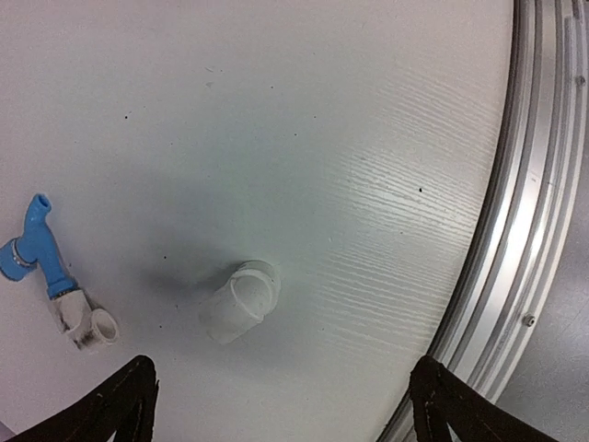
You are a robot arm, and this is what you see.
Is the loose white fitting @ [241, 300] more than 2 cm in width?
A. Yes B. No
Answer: A
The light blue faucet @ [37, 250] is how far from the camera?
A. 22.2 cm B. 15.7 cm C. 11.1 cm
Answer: A
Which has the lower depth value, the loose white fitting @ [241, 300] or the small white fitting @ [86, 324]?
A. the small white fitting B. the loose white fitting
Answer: B
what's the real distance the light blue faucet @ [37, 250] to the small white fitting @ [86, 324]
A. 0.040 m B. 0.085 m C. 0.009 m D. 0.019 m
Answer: B
